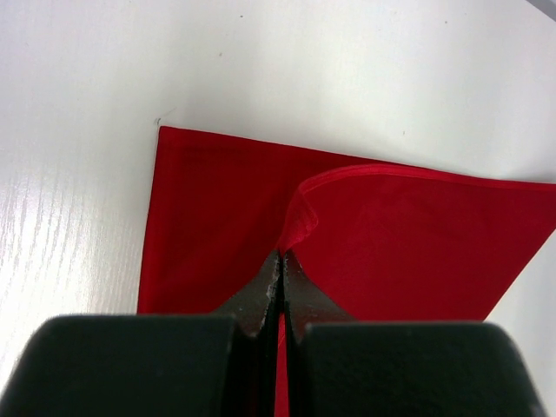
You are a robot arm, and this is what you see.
| camera range to the spot at (540, 272) | 404 mm. |
| sensor-to-spot at (84, 162) distance | 185 mm. |
| line length the spot at (84, 162) to the spot at (366, 311) | 230 mm. |
| lens-to-spot at (219, 69) distance | 213 mm. |
| the spot at (526, 267) camera depth | 389 mm. |
| the spot at (53, 198)-to-spot at (519, 34) depth gap | 165 mm. |
| the spot at (366, 311) depth value | 281 mm. |
